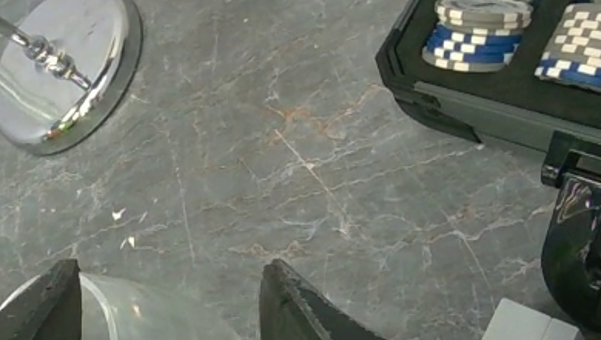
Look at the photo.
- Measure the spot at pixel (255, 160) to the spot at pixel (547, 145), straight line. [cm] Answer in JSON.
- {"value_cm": 16.4}
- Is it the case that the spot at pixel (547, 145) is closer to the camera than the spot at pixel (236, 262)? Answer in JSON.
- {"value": true}
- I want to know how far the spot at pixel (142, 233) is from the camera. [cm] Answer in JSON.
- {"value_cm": 41.6}
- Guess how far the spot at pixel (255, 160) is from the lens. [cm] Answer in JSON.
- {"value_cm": 39.9}
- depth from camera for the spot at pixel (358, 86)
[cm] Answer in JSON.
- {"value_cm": 39.0}
